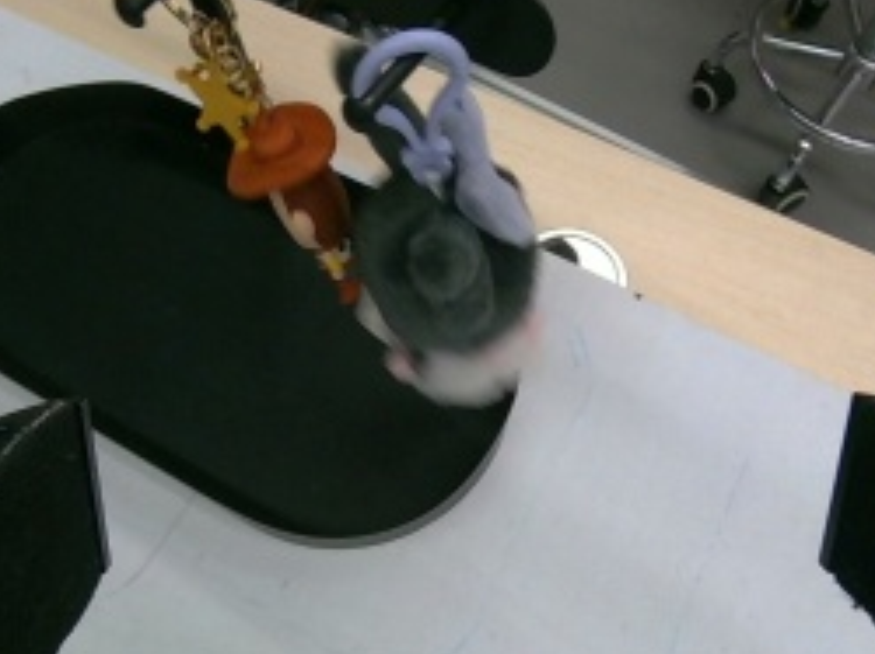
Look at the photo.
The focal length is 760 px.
[request] Estimate the actual length of the brown hat. (in centimeters) No need to be exact.
[reply] 4 cm
[request] Tell me how far into the scene the brown hat sits, measured from the camera. (in centimeters) No need to be exact.
[reply] 26 cm
